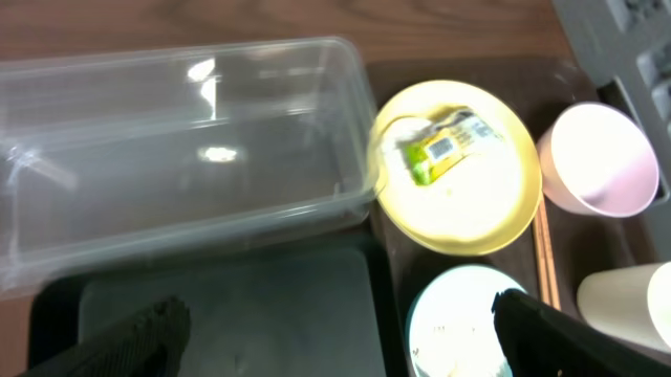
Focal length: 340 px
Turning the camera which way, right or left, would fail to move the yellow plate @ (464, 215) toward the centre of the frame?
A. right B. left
B. left
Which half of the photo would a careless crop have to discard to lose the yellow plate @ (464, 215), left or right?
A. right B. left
A. right
